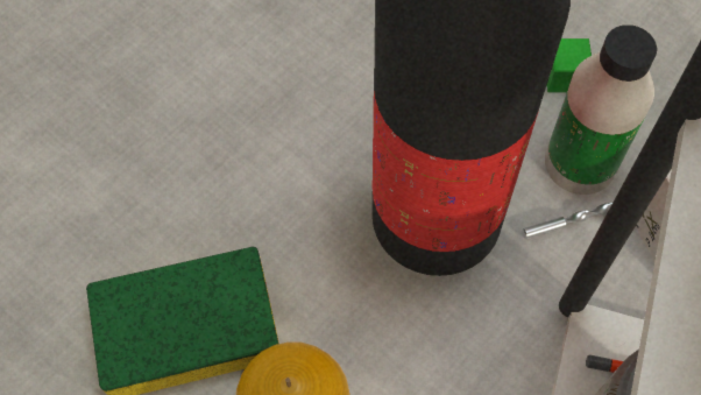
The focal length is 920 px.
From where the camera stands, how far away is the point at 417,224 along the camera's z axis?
21.29 inches

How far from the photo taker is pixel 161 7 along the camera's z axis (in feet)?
2.306

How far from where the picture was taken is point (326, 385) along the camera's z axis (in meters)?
0.514

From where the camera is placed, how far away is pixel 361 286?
60.0 centimetres

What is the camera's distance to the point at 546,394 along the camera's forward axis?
1.855 ft

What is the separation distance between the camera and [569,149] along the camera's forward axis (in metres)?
0.589

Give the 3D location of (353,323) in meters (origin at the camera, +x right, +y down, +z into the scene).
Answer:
(0.002, 0.080, 0.589)

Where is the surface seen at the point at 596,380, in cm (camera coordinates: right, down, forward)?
(15.2, 11.3, 55.8)

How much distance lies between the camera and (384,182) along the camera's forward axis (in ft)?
1.739

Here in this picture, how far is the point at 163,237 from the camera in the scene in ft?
2.027

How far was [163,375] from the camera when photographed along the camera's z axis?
1.799 ft

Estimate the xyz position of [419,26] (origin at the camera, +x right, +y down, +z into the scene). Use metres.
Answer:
(0.029, -0.072, 0.393)

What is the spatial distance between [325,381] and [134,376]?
11.6 cm
